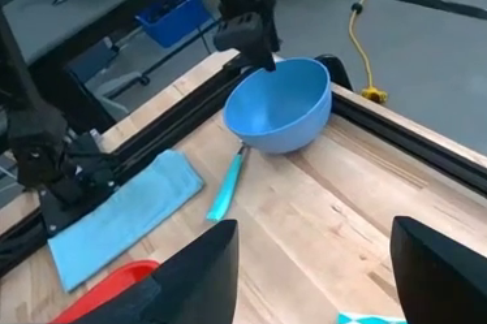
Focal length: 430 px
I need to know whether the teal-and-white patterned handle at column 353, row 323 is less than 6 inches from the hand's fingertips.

No

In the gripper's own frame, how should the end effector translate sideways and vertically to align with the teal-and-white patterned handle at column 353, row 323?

Right: 2.4 inches, down: 8.5 inches

